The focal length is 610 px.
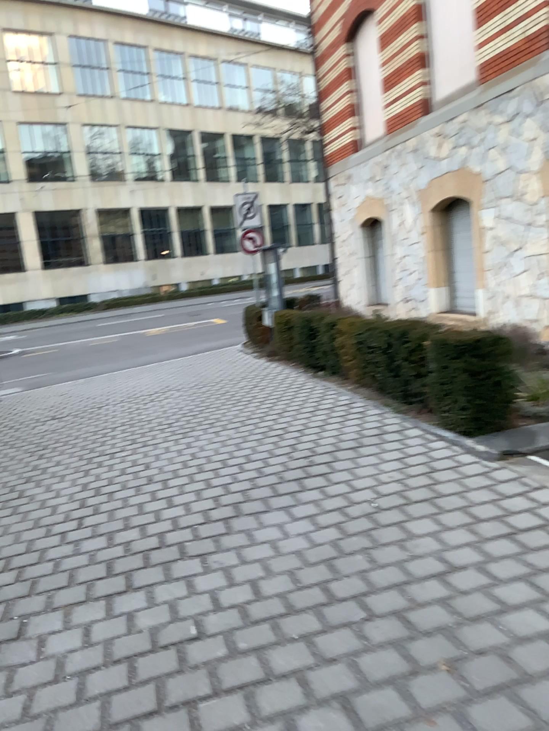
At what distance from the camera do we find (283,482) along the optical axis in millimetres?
4238

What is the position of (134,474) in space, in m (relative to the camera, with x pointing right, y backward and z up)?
(-1.09, -4.80, -0.92)

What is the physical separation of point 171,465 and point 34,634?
2.19 m

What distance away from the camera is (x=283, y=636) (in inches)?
96.6

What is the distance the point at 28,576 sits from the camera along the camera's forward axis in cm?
332

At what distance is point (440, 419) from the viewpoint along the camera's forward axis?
4.88 m

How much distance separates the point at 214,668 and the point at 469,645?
0.95m

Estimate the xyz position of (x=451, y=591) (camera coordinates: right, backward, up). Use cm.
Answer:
(77, -262, -101)

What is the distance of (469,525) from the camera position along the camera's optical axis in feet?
10.6

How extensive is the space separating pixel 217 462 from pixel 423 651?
278 cm

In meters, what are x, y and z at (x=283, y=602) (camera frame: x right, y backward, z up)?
(0.04, -2.72, -1.10)

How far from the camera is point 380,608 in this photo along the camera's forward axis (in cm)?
256

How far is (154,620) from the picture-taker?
2.73m

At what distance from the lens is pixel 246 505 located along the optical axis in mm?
3924

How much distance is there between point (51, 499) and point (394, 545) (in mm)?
2616

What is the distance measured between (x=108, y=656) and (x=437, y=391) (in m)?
3.12

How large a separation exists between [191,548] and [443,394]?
2.33 metres

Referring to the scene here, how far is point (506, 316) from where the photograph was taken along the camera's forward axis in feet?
16.1
